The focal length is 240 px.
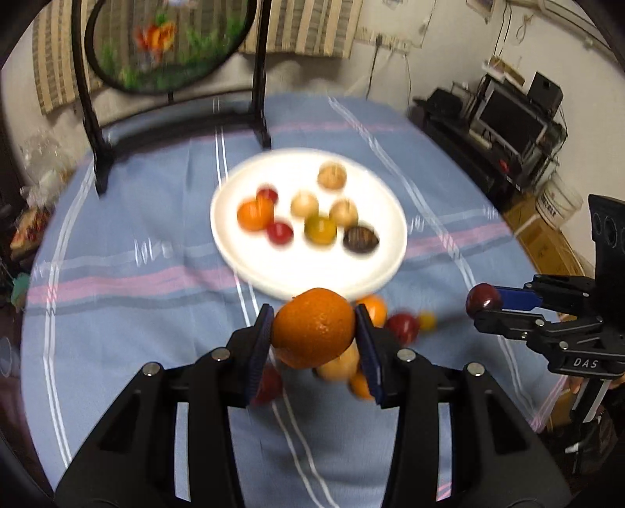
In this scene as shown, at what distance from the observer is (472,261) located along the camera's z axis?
0.329m

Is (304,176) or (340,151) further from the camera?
(340,151)

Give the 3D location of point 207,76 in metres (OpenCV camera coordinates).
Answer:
(-0.187, -0.304, 0.317)

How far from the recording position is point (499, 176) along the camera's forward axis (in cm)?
77.5

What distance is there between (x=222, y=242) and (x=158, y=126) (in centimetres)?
31.7

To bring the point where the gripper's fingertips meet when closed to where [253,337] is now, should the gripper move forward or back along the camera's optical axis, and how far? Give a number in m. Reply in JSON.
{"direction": "back", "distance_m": 0.040}

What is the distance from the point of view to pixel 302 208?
303mm

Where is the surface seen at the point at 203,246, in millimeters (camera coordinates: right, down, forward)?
(-137, -2, 281)

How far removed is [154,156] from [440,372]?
20.45 inches

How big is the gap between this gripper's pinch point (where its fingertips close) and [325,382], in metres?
0.129

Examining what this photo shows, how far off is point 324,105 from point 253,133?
0.222m

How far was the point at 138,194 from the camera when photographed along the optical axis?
0.312 m

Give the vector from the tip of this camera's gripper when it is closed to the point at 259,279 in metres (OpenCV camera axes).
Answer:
(-0.053, -0.003, 0.105)

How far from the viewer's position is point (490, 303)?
0.131m

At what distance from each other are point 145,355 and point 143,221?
0.620ft

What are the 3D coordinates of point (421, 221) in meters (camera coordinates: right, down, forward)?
(0.177, -0.043, 0.360)

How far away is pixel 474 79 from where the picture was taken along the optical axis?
1056mm

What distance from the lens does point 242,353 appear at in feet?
0.264

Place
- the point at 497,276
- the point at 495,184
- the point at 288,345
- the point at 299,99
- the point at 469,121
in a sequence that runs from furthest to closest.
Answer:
1. the point at 469,121
2. the point at 495,184
3. the point at 299,99
4. the point at 497,276
5. the point at 288,345

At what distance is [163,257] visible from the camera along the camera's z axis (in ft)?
0.828

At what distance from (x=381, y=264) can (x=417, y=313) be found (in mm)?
76

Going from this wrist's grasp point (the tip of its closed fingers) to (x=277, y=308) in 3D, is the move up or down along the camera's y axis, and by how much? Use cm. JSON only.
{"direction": "down", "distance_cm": 3.1}

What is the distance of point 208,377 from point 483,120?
1731mm

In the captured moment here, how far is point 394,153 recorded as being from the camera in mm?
459

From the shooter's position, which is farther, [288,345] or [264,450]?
[264,450]

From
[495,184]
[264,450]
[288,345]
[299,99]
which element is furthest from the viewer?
[495,184]
